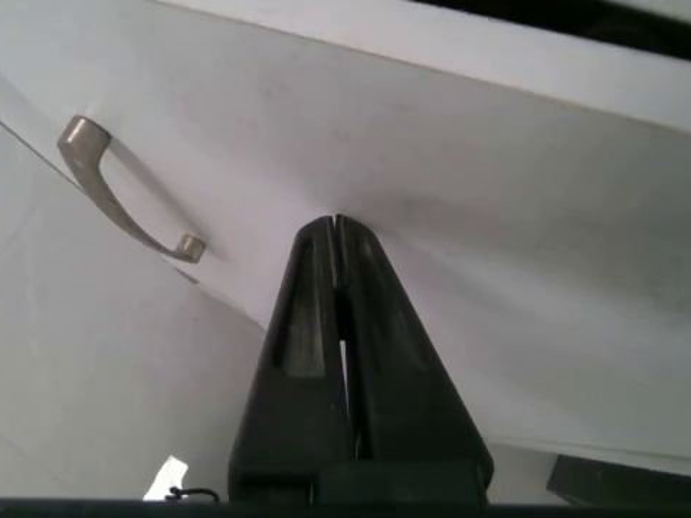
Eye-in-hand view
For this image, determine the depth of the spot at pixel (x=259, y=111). 11.6cm.
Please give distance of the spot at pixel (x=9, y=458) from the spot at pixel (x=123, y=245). 48.2cm.
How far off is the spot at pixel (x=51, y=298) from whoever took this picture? 97.3cm.
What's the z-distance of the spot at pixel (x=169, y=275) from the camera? 96.9cm.
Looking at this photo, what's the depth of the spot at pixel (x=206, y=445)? 88.2cm.
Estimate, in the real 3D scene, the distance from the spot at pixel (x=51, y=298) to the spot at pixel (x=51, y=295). 0.6cm.
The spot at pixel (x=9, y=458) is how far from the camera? 88.7cm.
